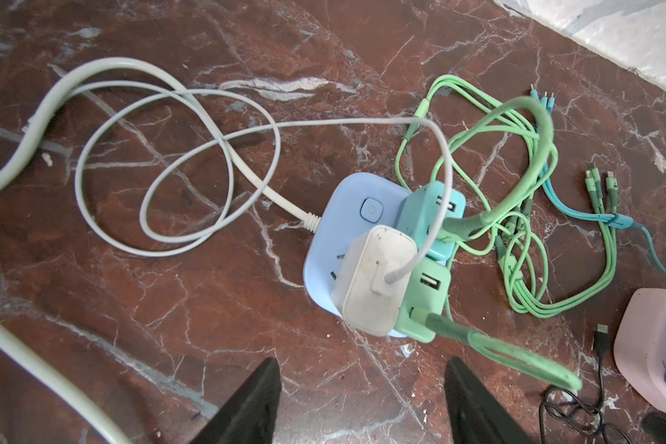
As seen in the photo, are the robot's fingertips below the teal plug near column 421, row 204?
yes
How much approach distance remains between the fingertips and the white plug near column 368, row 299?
2.9 centimetres
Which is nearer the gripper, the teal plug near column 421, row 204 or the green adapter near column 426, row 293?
the green adapter
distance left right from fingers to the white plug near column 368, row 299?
0.4 centimetres to the right
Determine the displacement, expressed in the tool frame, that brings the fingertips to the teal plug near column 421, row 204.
3.6 centimetres to the right, 3.1 centimetres up, 7.7 centimetres forward
